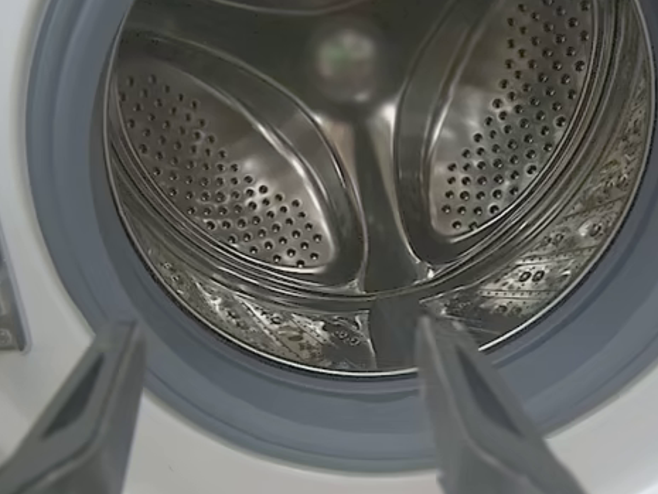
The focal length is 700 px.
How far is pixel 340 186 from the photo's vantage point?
0.736 meters

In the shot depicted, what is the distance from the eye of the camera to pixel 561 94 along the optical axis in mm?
712

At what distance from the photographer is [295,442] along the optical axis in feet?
1.294

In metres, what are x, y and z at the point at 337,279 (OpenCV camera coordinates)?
(0.008, 0.037, 0.777)

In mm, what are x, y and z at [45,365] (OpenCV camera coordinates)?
(-155, 65, 372)

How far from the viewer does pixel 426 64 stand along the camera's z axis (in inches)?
27.23

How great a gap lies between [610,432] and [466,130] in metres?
0.391

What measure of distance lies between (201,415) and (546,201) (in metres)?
0.471

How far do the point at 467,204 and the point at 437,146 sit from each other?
72mm

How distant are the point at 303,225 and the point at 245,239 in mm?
64

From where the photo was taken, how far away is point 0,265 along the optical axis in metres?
0.344

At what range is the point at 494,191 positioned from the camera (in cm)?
74.5

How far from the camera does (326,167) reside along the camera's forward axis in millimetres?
727

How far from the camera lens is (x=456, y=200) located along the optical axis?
0.748m

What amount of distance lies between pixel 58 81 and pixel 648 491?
0.386m

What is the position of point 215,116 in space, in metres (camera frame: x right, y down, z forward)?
(-0.114, -0.128, 0.701)

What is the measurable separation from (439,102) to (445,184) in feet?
0.279

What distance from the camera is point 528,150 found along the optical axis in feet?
2.391
